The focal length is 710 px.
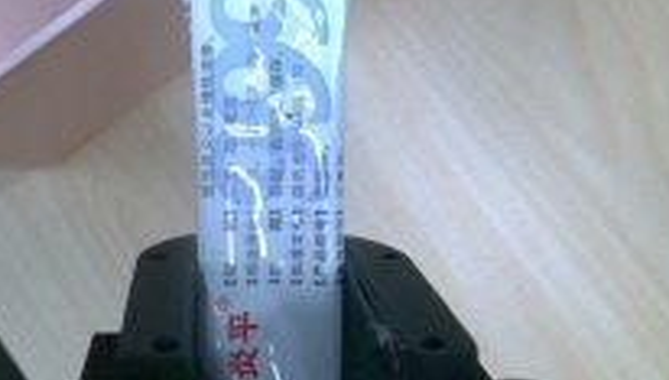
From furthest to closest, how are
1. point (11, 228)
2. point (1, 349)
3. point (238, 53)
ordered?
point (1, 349) → point (11, 228) → point (238, 53)

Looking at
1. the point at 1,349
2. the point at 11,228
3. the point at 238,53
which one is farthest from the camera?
the point at 1,349

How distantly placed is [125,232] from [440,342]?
222 millimetres

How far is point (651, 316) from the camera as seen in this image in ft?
0.98

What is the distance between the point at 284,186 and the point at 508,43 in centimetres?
22.3

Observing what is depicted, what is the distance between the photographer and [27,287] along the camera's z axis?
0.907ft

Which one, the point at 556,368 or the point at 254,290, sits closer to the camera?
the point at 254,290

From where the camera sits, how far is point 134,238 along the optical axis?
0.28 meters

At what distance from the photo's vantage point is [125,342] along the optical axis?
0.246 feet

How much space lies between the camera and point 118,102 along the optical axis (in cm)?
25.5

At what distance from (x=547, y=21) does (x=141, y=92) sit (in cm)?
15.8

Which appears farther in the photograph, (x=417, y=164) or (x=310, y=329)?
(x=417, y=164)

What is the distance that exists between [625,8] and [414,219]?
112mm

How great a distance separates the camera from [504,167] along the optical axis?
29.4cm

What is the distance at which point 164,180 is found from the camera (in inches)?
11.10

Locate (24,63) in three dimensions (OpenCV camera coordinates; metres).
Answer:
(-0.070, -0.029, 0.153)

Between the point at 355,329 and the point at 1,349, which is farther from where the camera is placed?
the point at 1,349

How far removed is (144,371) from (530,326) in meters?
0.24

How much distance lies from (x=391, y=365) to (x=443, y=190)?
0.22 m

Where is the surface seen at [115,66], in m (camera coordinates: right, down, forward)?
(-0.065, -0.037, 0.207)

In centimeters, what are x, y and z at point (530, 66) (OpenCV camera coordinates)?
(7.4, -4.7, 29.6)

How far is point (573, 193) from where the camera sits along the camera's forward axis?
29.6 cm

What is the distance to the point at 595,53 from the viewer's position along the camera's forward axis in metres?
0.30
